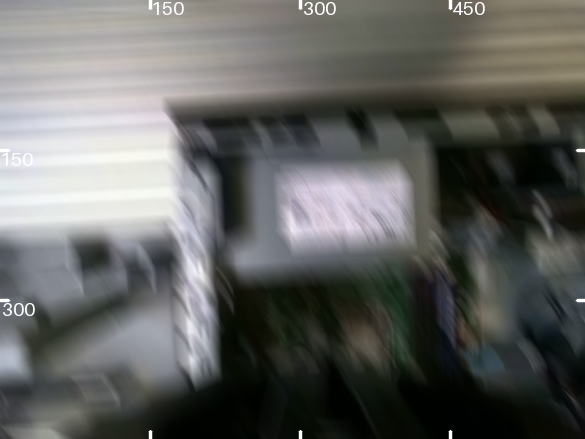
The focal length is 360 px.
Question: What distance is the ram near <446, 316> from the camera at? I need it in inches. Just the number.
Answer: 13.7

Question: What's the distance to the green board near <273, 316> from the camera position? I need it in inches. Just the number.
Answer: 14.5

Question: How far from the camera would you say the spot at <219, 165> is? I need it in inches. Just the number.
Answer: 8.3

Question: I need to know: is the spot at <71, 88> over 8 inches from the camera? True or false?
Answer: true

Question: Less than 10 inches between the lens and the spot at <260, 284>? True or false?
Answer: false

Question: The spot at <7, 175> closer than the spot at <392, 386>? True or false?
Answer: false

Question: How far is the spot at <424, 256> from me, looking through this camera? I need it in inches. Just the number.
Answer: 8.8

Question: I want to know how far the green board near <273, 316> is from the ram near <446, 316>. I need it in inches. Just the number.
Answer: 6.7

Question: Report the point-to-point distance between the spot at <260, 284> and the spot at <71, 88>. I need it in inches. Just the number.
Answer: 11.2

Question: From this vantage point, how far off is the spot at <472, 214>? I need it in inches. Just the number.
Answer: 14.5

